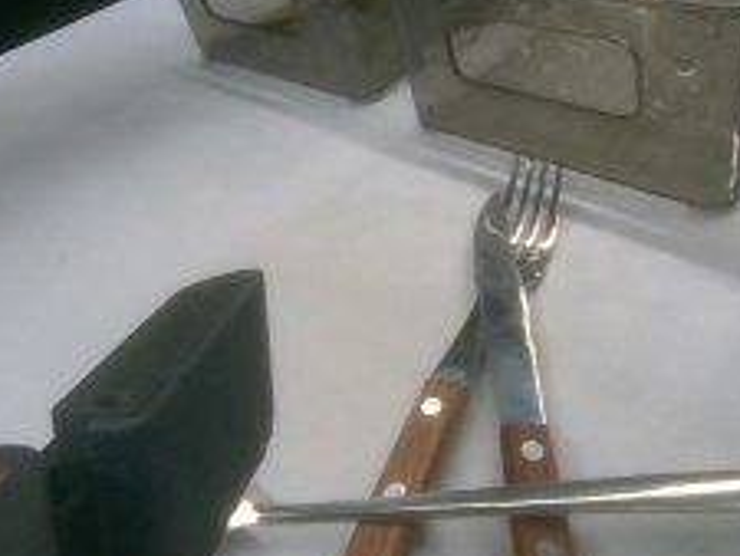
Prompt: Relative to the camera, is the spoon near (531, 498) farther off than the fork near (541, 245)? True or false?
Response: false

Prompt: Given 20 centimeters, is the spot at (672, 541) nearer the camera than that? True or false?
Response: true

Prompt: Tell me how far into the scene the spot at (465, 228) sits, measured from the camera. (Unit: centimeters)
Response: 27.2 centimeters

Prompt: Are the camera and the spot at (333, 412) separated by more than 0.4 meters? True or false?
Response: false

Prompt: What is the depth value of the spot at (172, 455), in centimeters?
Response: 7.1 centimeters

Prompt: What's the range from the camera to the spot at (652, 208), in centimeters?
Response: 25.4 centimeters

